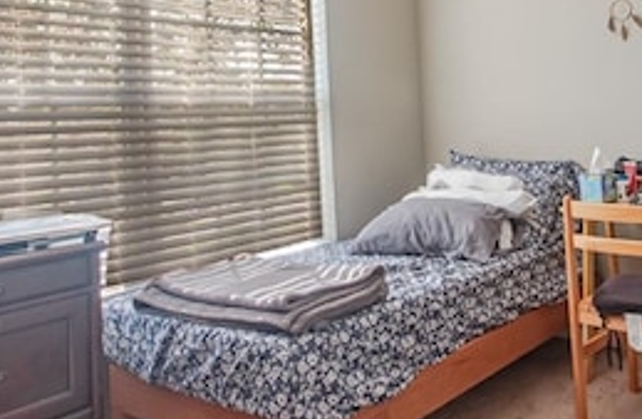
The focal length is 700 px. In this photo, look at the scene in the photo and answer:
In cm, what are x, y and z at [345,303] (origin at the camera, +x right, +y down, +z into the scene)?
(9, 26, 209)

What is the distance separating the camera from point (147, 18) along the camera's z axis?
2.78 metres

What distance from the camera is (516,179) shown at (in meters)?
3.04

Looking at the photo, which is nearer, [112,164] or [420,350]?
[420,350]

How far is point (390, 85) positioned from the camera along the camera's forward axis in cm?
373

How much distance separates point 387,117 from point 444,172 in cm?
57

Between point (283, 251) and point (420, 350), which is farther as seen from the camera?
point (283, 251)

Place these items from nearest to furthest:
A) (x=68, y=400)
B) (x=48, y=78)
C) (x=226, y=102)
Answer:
(x=68, y=400) → (x=48, y=78) → (x=226, y=102)

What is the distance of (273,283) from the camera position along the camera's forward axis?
2.25 m

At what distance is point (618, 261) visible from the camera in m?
3.18

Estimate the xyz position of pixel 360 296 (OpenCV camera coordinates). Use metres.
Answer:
(0.13, 0.25, 2.14)

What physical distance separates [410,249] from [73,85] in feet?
4.64

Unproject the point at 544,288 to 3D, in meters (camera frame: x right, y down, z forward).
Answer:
(0.93, 0.32, 2.86)

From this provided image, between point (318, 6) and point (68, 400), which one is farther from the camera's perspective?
point (318, 6)

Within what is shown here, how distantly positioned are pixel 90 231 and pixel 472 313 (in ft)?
4.13

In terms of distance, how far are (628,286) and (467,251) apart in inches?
24.1

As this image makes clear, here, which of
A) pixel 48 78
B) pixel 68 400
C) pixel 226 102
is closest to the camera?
pixel 68 400

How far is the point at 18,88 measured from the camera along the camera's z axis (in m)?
2.46

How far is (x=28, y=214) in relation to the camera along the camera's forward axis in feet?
8.31

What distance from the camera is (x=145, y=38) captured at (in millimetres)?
2782

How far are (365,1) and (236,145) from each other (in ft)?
3.56

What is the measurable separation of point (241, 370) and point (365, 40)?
6.86 ft

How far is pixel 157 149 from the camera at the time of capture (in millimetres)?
2849
